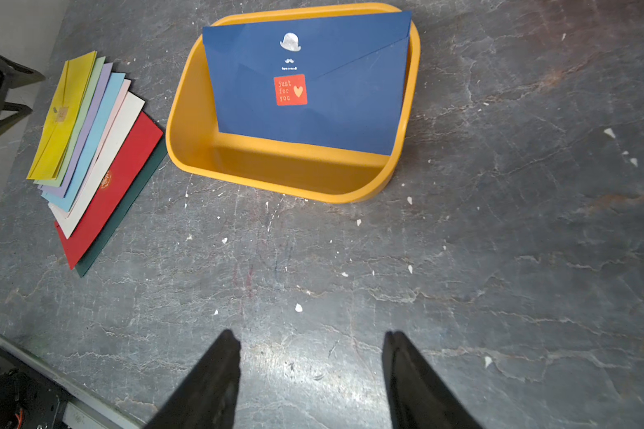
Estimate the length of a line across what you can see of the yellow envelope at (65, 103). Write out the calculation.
Actual span ≈ 21.8 cm
Edges: (41, 179), (81, 56)
Span in the image = √((81 - 41)² + (179 - 56)²) = 129 px
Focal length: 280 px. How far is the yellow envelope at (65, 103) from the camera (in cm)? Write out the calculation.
Distance from the camera = focal length × actual span / span in the image = 280 × 21.8 / 129 = 47.3 cm
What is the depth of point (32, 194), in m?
0.487
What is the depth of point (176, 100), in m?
0.292
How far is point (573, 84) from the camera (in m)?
0.225
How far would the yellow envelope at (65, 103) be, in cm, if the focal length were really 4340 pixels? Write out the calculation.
Distance from the camera = focal length × actual span / span in the image = 4340 × 21.8 / 129 = 733.4 cm
